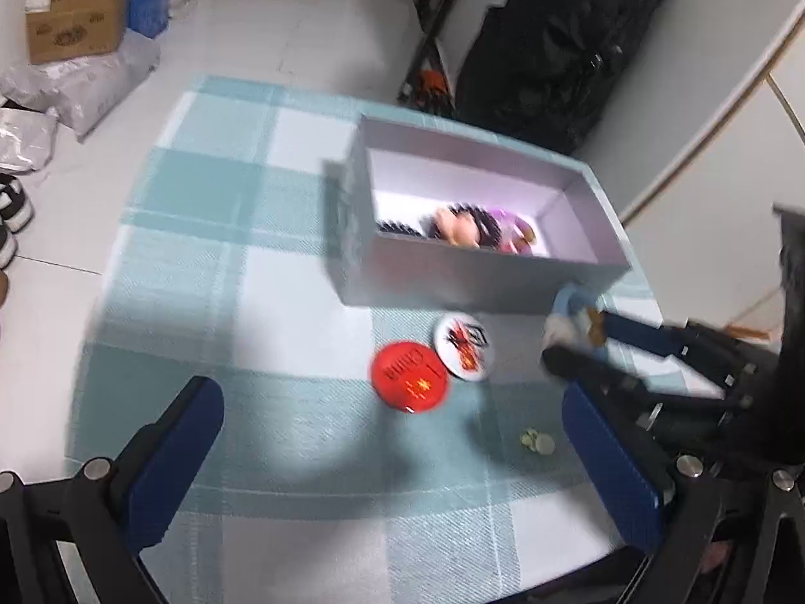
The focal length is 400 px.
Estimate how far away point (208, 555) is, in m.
0.124
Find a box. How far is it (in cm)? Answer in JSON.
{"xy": [403, 170], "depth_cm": 26.6}
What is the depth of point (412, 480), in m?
0.175
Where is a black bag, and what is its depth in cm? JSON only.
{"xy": [547, 57], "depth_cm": 44.5}
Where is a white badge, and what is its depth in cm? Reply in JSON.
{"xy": [461, 337], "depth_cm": 22.5}
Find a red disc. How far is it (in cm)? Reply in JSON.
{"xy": [407, 372], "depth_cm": 20.2}
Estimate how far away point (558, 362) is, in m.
0.171
